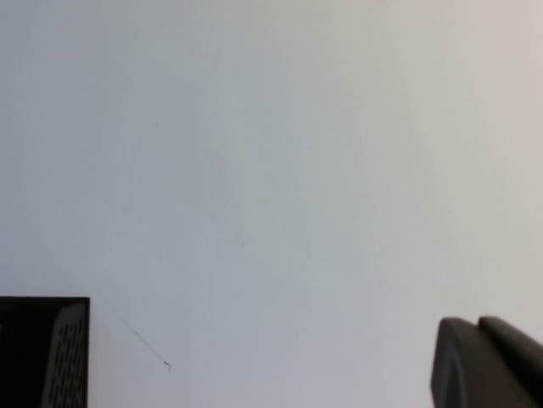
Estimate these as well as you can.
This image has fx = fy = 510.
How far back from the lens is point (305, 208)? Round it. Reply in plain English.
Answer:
The image puts point (305, 208) at a depth of 59cm.
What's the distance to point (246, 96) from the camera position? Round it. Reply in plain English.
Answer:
Relative to the camera, point (246, 96) sits at a depth of 58cm.
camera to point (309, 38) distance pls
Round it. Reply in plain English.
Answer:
Measured from the camera, point (309, 38) is 58cm away.
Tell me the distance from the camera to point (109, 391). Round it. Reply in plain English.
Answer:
The distance between the lens and point (109, 391) is 60cm.
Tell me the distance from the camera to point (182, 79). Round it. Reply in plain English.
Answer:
The camera sees point (182, 79) at a depth of 59cm.
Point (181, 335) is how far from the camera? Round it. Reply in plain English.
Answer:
The z-distance from the camera to point (181, 335) is 60cm.
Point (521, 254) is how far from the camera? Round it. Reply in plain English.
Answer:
Point (521, 254) sits 58cm from the camera.
